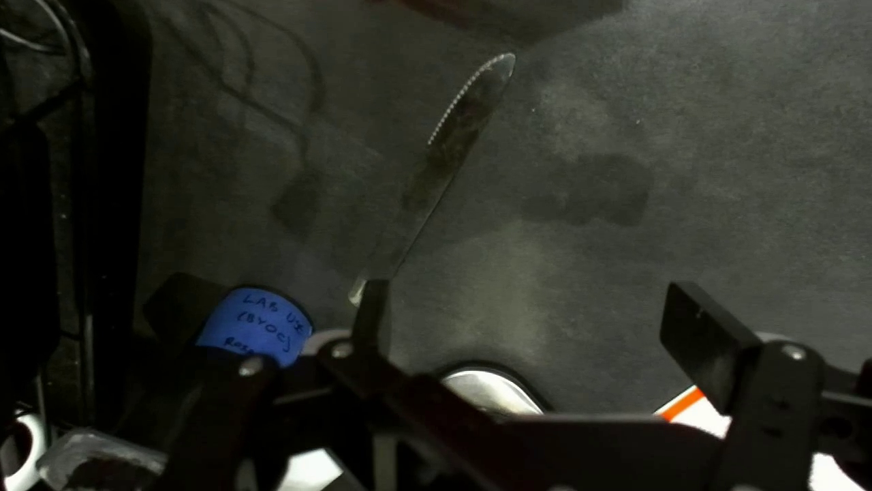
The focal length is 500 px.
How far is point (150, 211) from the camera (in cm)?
28.0
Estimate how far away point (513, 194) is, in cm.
23.3
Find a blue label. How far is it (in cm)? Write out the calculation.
Location: (259, 324)
Edges: (212, 313), (308, 337)
Size in the image = sqrt((308 - 212)^2 + (337 - 313)^2) = 99 px
Real size ≈ 5.4 cm
Distance from the camera = focal length * real size / size in the image = 500 * 5.4 / 99 = 27.3 cm
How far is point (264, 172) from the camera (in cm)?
25.1
